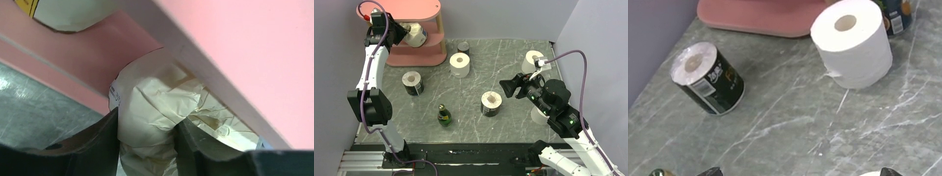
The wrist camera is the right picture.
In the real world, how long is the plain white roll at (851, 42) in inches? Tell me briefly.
Somewhere around 5.7 inches.
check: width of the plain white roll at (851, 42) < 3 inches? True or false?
False
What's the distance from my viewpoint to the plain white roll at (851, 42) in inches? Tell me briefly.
Roughly 19.6 inches from the viewpoint.
